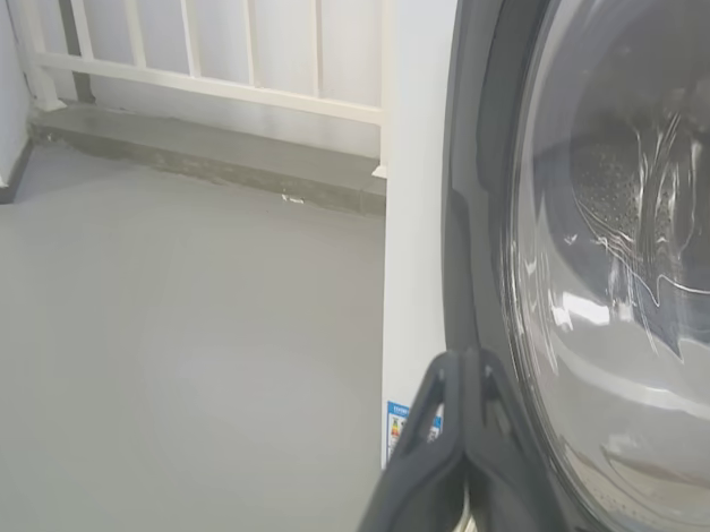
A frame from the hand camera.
**Question:** In terms of distance from the camera, does point <66, 138> exceed point <173, 243>? Reply YES or NO.
**Answer:** YES.

**Question:** What's the depth of point <74, 279> in this frame (centimeters)? Round it.
**Answer:** Point <74, 279> is at a depth of 108 cm.

**Question:** Depth reading at point <43, 176> (centimeters)? Round it.
**Answer:** The distance between the lens and point <43, 176> is 150 cm.

**Question:** Point <173, 220>: less than 300 cm from camera? Reply YES or NO.
**Answer:** YES.

**Question:** Nearer to camera: point <291, 208>, or point <202, 293>?
**Answer:** In this photo, of point <291, 208> and point <202, 293>, the one closer to the camera is point <202, 293>.

**Question:** Q: distance between point <202, 293> and point <66, 138> (centimeters)? Round it.
**Answer:** Point <66, 138> lies at a distance from point <202, 293> of about 82 cm.

